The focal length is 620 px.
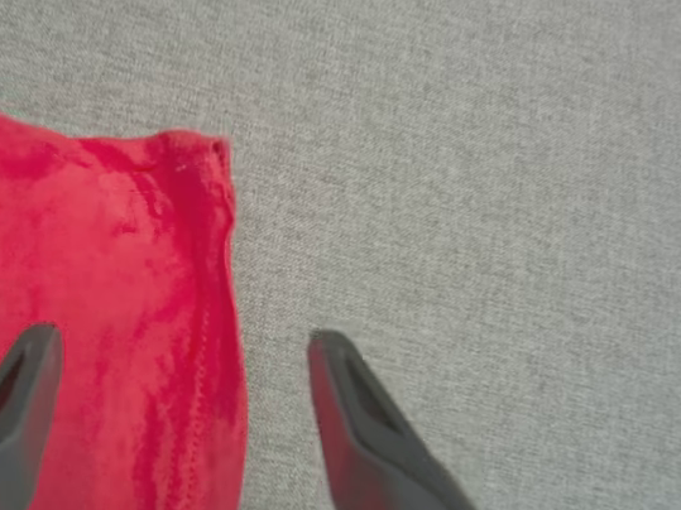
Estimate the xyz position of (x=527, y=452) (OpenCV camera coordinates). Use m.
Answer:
(0.049, 0.054, 0.188)

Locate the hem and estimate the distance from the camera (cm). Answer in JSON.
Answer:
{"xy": [224, 403], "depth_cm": 15.4}

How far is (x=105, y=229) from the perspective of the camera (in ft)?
0.493

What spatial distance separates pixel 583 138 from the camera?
223mm

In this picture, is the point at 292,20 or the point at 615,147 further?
the point at 615,147

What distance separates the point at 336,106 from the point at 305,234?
0.133 ft

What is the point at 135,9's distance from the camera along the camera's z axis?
17.2 centimetres

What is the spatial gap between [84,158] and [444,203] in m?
0.103

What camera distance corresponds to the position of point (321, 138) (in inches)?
7.27

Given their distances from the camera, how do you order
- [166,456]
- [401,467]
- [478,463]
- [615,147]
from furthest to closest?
[615,147] → [478,463] → [166,456] → [401,467]

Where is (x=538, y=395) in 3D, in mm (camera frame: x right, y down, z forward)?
(53, 40, 194)

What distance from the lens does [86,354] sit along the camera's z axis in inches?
5.59

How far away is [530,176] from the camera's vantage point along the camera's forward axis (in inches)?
8.29

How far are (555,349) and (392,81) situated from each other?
3.57 inches

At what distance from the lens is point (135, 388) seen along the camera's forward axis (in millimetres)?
145

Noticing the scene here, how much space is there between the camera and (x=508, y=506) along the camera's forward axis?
18.3 cm

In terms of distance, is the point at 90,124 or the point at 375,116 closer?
the point at 90,124

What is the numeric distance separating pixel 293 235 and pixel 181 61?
59mm
